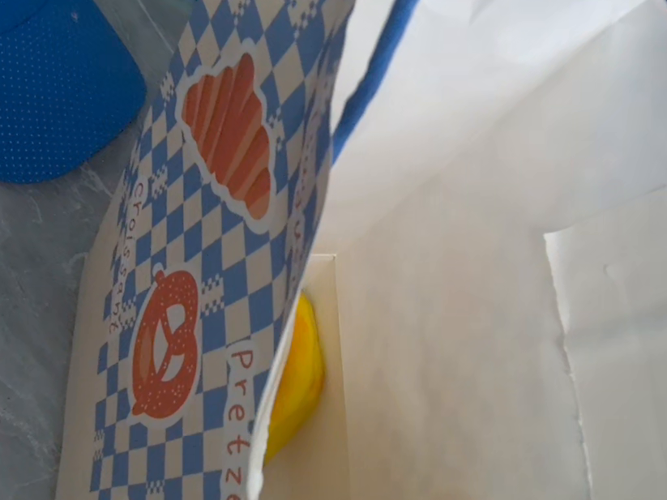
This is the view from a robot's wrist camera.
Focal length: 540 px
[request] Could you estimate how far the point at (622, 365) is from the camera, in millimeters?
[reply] 185
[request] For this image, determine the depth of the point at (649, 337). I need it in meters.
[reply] 0.182
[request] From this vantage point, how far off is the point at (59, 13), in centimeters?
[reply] 37.0
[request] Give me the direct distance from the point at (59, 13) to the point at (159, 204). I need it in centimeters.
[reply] 27.3
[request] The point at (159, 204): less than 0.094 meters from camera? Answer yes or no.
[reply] No
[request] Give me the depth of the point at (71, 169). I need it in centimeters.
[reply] 36.8
